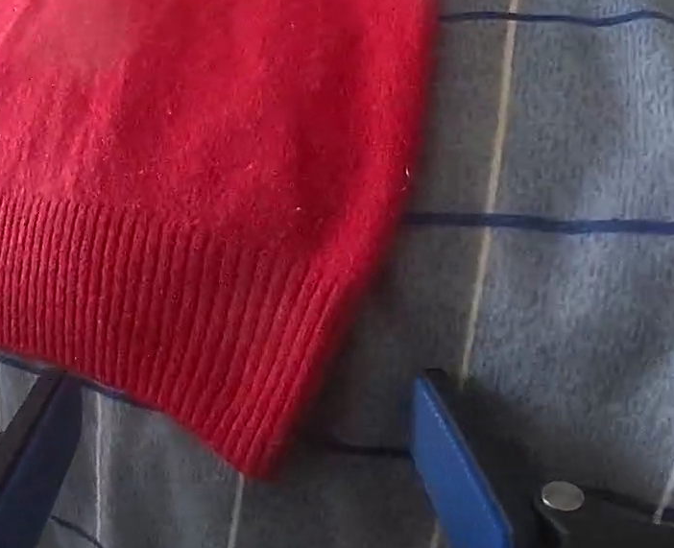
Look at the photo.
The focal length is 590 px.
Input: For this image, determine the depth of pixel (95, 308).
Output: 0.140 m.
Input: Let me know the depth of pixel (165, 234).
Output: 0.134 m.
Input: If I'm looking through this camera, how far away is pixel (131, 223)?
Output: 0.138 m.
